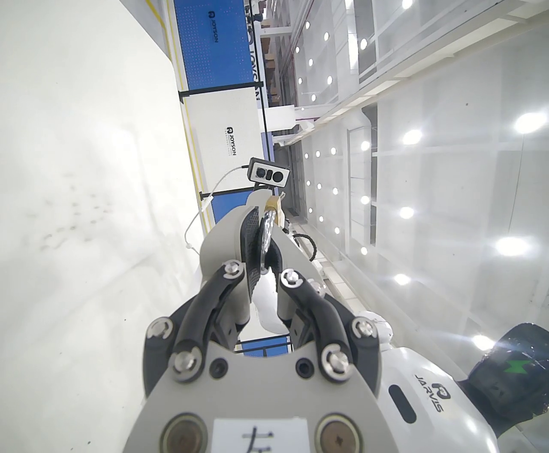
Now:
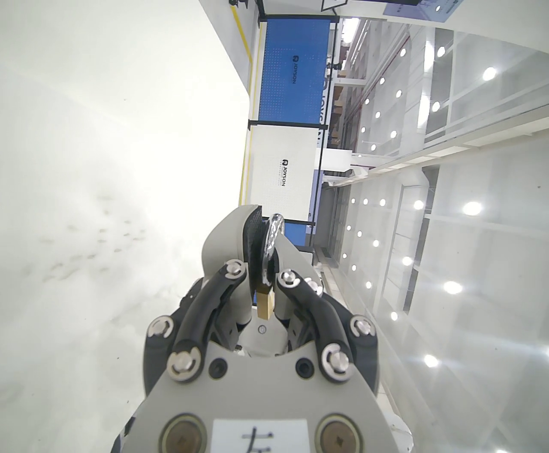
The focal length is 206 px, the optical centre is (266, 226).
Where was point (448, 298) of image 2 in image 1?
[405, 222]
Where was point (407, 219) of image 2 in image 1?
[357, 161]
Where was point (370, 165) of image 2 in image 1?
[314, 116]
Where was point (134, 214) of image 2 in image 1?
[97, 188]
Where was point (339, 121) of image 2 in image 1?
[274, 76]
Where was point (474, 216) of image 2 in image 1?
[415, 144]
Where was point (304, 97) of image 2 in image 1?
[232, 55]
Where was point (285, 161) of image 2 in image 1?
[229, 129]
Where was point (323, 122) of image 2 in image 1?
[258, 80]
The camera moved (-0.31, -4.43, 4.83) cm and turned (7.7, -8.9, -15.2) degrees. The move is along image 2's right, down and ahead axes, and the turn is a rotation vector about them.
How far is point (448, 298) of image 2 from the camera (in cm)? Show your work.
Same point in image 1: (405, 222)
Lens distortion: too large to triangulate
Depth ≈ 362.3 cm
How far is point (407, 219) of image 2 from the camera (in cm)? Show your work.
Same point in image 1: (357, 161)
Lens distortion: small
Corrected for the turn = (357, 161) rotated by (-7.7, 8.9, 15.2) degrees = (407, 217)
Disparity in y = 217 - 219 = -2 px, too small to triangulate
Depth ≈ 488.5 cm
